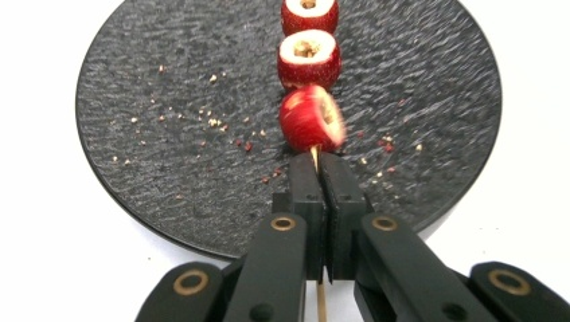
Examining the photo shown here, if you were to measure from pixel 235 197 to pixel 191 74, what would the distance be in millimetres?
78

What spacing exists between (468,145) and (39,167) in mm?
207

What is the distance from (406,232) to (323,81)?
82 millimetres

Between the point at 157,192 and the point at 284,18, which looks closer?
the point at 157,192

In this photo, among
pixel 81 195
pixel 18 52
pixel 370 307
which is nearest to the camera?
pixel 370 307

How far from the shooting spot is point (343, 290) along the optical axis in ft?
0.36

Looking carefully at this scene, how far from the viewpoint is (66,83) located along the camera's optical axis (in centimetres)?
17.3

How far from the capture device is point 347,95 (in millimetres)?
155

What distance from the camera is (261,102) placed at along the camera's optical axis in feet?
0.50

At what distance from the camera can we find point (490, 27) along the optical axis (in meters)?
0.19

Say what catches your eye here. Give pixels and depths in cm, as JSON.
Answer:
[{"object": "thin wooden skewer", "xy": [312, 157], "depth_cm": 10.7}, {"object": "round black plate", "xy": [167, 153], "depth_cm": 13.3}]

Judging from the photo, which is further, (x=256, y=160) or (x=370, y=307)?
(x=256, y=160)

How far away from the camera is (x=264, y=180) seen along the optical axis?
130 mm

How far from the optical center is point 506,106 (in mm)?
161

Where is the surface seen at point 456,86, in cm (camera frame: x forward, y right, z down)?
(14.4, 8.5, -3.7)

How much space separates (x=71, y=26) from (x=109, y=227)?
150mm

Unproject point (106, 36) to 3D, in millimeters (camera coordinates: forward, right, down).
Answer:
(155, -96, -67)

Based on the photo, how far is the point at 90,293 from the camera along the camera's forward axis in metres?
0.12
